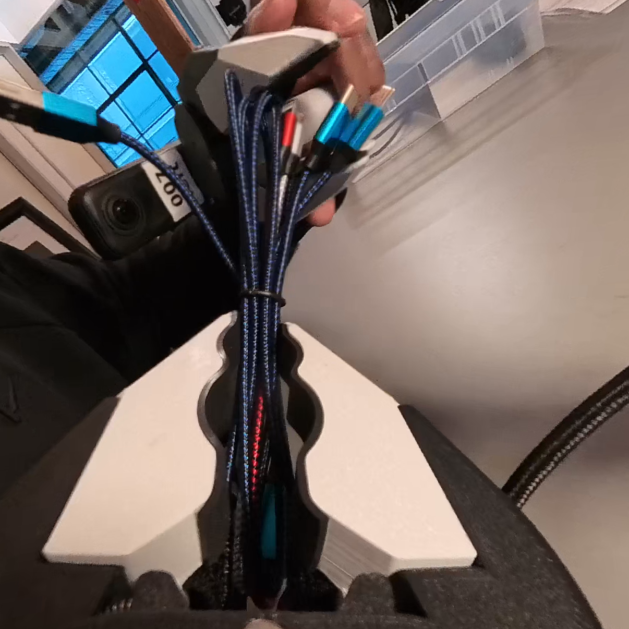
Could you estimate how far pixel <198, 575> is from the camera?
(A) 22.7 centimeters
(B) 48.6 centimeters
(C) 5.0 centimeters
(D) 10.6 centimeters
(D) 10.6 centimeters
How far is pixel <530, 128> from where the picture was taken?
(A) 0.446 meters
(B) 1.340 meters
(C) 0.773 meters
(A) 0.446 meters
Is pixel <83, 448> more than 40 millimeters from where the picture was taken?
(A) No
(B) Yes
(B) Yes
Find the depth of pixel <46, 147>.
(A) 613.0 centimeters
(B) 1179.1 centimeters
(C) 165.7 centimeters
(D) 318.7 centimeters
(D) 318.7 centimeters
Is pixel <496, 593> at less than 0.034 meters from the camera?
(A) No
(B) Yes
(A) No
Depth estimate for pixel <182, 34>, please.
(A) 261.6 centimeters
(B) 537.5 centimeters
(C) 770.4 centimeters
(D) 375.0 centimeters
(A) 261.6 centimeters
